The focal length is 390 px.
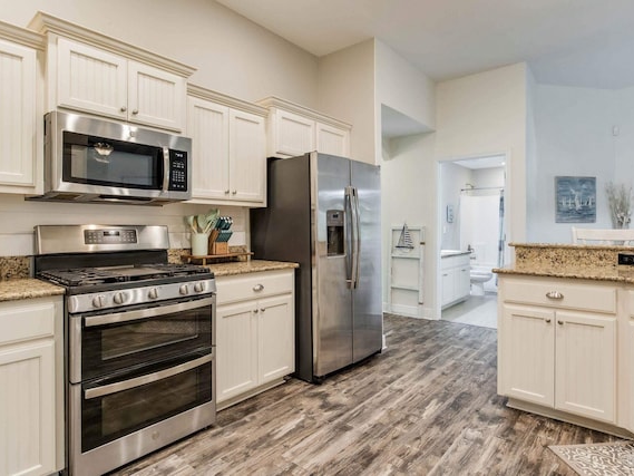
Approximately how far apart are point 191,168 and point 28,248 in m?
1.02

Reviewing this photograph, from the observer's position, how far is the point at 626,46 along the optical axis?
4.07m

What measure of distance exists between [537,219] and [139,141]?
4.84 meters

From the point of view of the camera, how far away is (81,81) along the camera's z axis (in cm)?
212

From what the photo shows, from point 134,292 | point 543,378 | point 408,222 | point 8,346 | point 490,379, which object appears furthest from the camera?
point 408,222

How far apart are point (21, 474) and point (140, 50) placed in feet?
7.41

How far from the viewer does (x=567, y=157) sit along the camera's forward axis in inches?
209

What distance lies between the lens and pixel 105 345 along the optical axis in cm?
190

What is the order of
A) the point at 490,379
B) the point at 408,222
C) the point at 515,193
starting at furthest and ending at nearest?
the point at 408,222 > the point at 515,193 > the point at 490,379

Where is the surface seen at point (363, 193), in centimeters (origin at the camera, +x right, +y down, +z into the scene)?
(41, -39, 343)

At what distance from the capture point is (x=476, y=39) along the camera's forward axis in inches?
154

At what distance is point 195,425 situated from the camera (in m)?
2.24

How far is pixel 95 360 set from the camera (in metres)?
1.86

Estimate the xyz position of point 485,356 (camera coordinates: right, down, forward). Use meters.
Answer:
(1.58, 1.11, 3.66)

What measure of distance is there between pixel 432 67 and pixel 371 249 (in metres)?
2.55

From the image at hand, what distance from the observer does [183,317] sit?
221cm

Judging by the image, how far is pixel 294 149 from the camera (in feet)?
11.3

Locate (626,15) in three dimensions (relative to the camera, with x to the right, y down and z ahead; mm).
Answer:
(2752, -1980, 3447)

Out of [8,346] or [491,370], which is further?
[491,370]

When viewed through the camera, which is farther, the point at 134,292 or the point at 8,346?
the point at 134,292

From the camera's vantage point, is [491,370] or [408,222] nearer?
[491,370]

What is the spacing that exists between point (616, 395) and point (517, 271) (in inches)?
32.9

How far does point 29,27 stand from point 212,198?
1.39 meters
